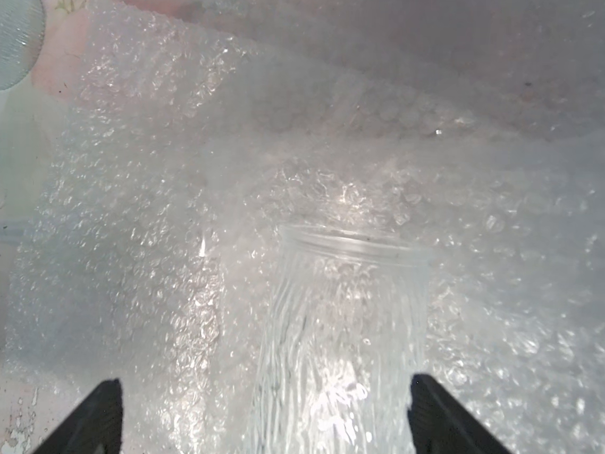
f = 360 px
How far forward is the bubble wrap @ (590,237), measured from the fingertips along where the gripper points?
3.2 in.
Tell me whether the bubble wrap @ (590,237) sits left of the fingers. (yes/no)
No.
